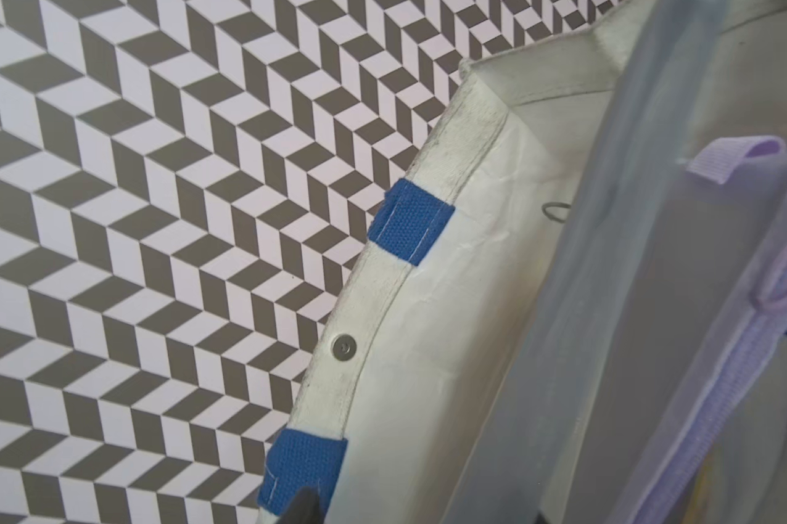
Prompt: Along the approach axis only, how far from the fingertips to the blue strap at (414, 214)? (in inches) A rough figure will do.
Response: 6 inches more.

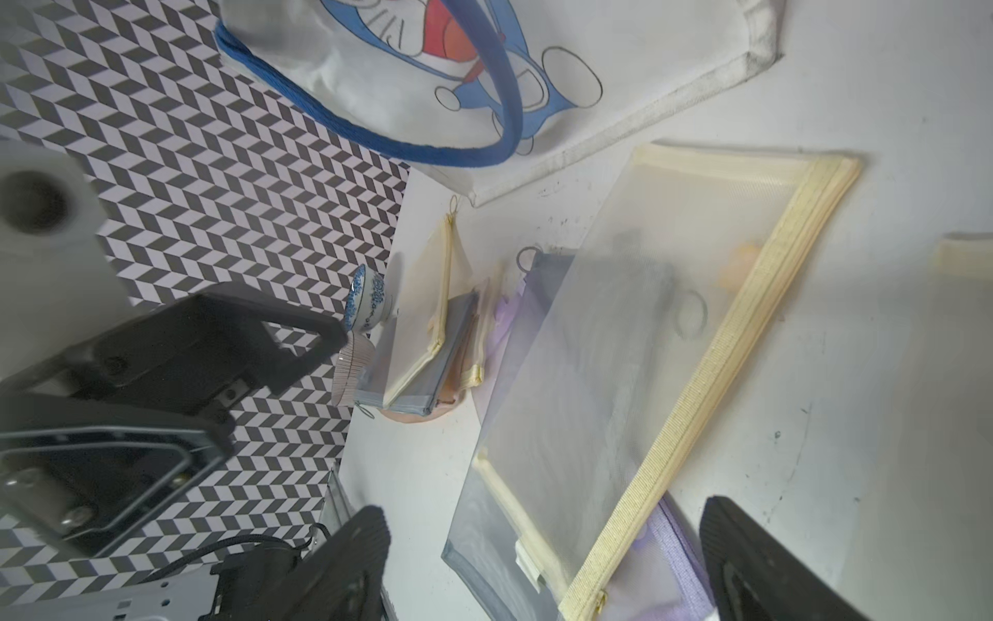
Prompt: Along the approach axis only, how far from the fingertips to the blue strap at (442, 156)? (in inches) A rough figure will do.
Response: 9 inches more.

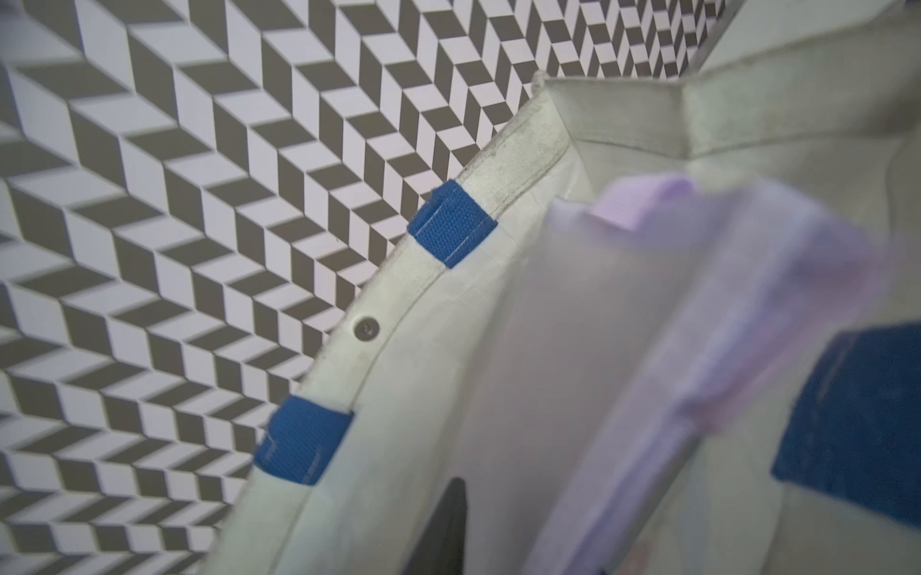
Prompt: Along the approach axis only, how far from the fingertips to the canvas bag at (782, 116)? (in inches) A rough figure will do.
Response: 2 inches more.

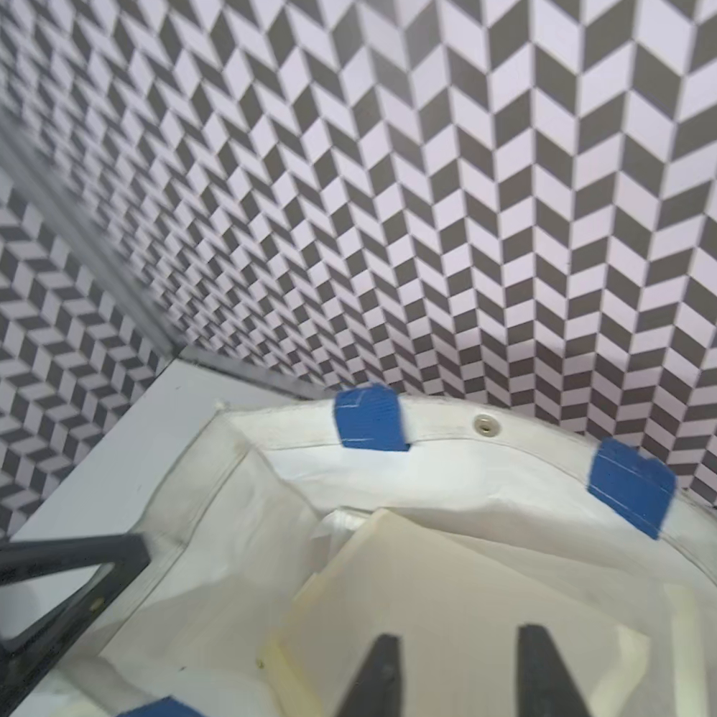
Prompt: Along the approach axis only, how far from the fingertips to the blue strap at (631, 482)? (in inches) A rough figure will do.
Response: 5 inches more.

